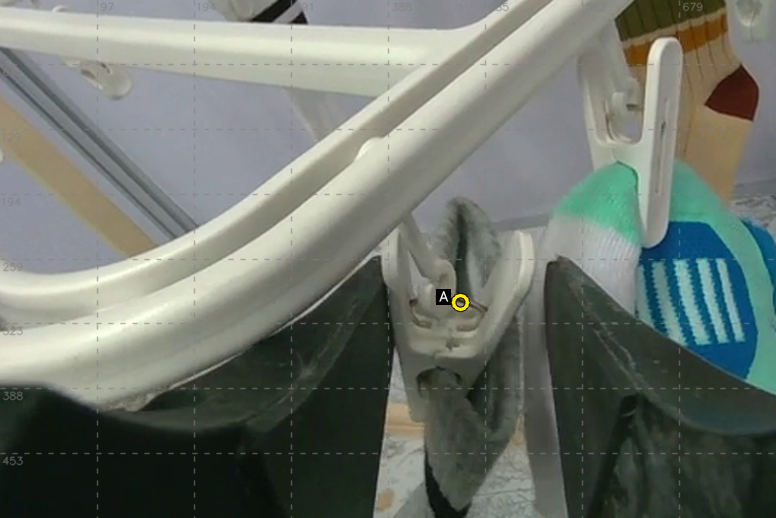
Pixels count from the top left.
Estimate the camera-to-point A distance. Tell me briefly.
Looking through the camera, point A is about 14.1 centimetres away.
